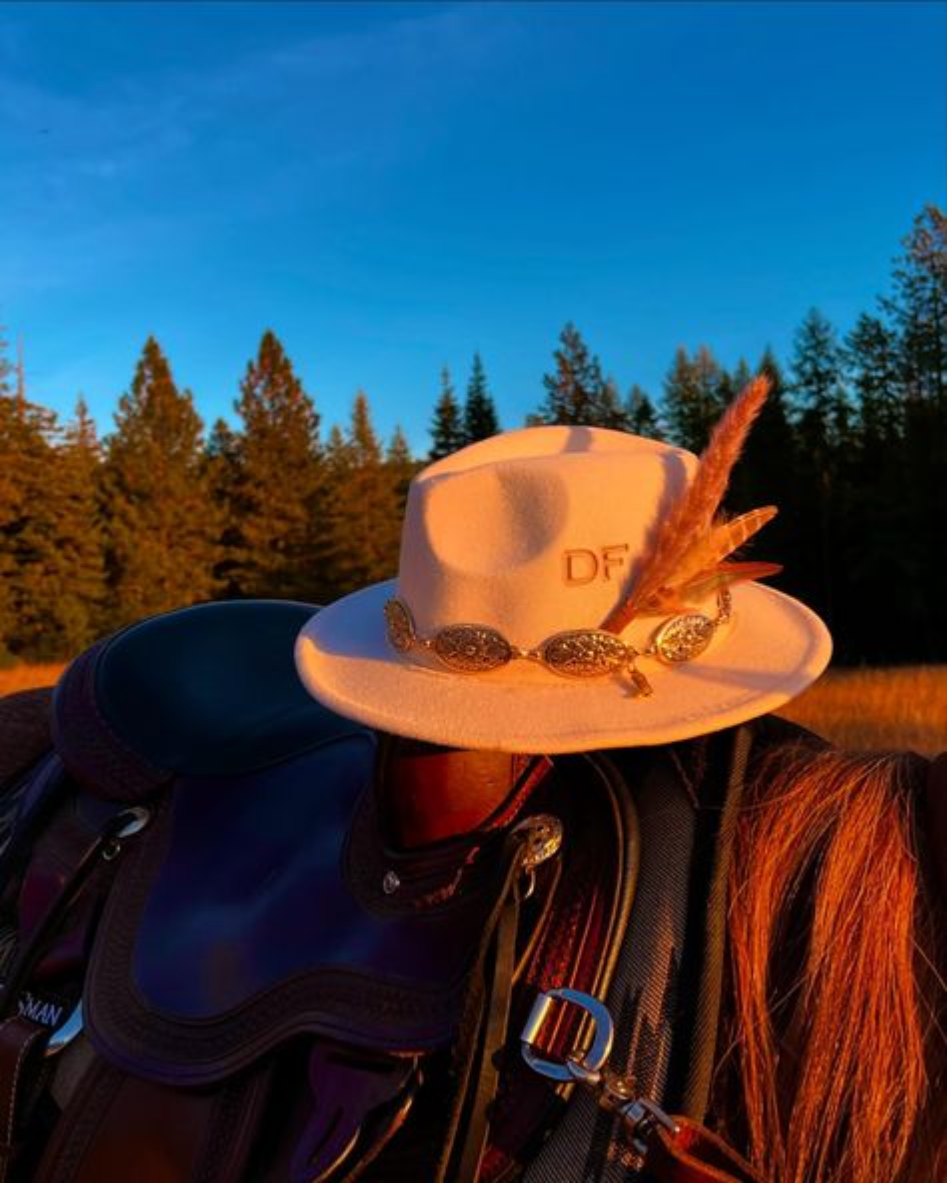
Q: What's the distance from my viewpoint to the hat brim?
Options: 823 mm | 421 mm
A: 823 mm
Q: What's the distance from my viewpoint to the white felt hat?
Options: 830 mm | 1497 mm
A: 830 mm
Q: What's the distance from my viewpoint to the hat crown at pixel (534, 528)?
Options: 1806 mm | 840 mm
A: 840 mm
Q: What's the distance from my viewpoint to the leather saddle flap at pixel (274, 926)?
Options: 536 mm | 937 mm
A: 937 mm
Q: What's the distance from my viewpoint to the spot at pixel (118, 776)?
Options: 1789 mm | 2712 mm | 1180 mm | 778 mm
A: 1180 mm
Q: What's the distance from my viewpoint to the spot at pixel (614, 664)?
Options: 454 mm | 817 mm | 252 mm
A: 817 mm
